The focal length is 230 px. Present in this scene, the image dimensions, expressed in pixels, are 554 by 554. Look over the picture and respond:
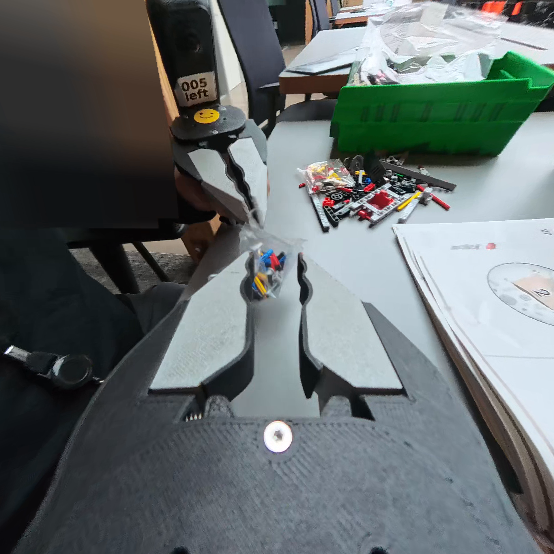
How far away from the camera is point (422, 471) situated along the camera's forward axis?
0.147ft

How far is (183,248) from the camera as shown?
1377 millimetres

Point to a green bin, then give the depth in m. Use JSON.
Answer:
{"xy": [434, 120], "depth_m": 0.372}

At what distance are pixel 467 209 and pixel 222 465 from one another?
392mm

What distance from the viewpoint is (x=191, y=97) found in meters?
0.227

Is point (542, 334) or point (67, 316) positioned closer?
point (542, 334)

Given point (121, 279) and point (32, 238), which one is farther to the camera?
point (121, 279)

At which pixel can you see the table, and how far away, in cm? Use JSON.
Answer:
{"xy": [345, 270], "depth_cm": 26.0}

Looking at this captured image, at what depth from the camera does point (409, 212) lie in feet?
0.999

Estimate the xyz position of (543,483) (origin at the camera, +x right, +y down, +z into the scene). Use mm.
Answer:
(142, 110, 124)

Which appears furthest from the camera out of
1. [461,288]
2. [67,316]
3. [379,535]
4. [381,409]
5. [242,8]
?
[242,8]

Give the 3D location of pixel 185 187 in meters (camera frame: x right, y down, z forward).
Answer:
(-0.110, -0.109, 0.281)

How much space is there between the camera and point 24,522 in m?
0.195

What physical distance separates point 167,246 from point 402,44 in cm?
133.3

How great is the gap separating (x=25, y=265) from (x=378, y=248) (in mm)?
370

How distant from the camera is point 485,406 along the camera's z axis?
155mm

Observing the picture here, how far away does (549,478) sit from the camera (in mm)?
117

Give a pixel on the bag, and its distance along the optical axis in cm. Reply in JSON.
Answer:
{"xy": [266, 270], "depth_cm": 15.9}

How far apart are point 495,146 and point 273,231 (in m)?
0.395

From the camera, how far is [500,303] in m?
0.207
